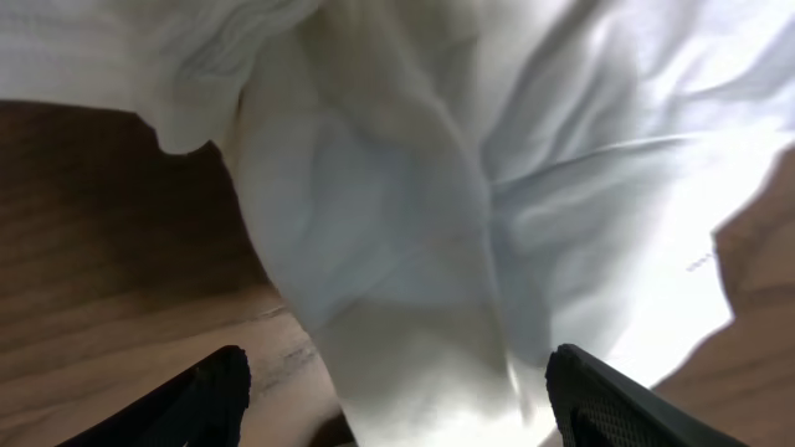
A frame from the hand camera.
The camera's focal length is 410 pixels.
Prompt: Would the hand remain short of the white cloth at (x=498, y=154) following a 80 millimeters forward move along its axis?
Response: No

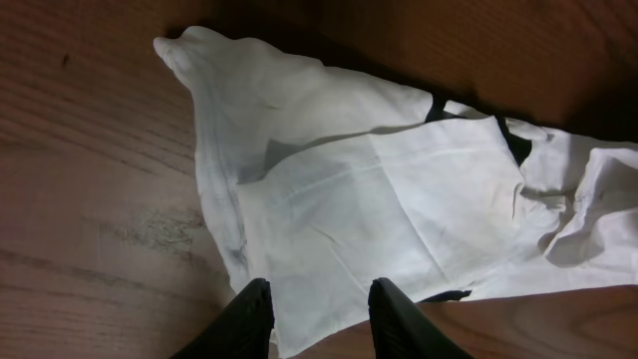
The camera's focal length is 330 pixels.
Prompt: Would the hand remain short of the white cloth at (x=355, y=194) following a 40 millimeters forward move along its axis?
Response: Yes

